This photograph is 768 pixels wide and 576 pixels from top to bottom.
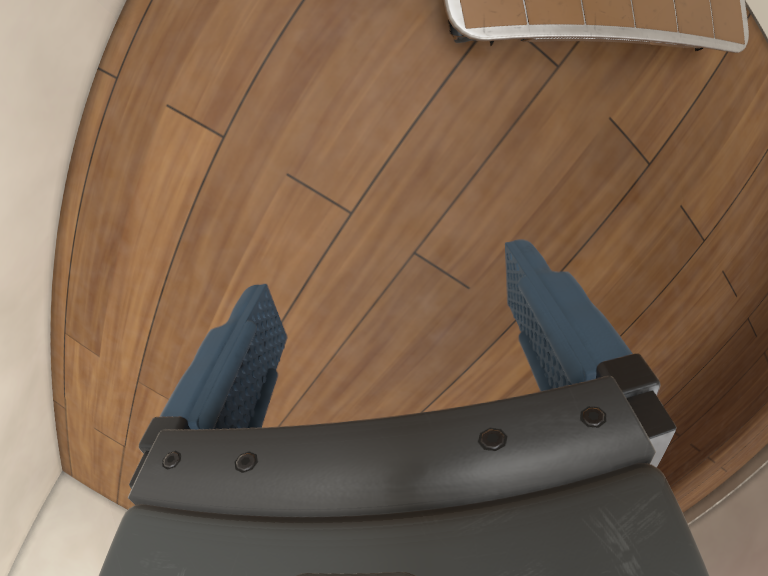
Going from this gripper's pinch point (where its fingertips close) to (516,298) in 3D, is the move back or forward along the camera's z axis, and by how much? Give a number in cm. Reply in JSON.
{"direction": "back", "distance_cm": 1.9}

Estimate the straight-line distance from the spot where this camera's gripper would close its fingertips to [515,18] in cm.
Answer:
47.6

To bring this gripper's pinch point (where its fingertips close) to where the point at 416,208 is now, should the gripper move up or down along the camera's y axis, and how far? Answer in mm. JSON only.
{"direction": "up", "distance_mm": 147}

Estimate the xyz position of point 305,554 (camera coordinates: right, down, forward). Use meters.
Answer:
(-0.011, 0.037, 0.044)

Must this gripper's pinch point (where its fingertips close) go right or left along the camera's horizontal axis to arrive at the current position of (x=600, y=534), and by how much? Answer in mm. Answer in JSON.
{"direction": "right", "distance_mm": 26}

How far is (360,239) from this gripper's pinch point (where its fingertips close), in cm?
58.1

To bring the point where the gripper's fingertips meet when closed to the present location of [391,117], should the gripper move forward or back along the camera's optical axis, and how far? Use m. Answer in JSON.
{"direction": "forward", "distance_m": 0.459}

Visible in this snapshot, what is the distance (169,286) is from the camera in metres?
0.781

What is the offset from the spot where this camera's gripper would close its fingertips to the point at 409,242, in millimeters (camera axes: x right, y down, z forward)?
(46, -88, 573)

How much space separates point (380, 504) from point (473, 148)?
2.183 feet

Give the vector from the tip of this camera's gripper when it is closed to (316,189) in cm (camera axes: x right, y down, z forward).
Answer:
(-12.4, -18.0, 52.4)

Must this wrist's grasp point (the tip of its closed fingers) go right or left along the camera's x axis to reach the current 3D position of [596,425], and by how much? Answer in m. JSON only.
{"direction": "right", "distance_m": 0.033}

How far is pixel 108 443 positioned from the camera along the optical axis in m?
1.125

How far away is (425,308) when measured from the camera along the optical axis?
79.8 centimetres

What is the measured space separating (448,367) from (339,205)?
44.8 centimetres

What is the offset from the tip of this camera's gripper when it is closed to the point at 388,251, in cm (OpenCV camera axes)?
(0.7, -7.2, 58.3)

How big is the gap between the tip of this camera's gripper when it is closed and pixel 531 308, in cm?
6.2

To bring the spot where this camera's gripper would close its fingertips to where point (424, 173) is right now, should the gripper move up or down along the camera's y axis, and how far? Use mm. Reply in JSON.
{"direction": "up", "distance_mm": 204}

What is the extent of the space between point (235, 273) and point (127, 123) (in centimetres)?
39.2

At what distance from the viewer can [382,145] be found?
0.637 metres
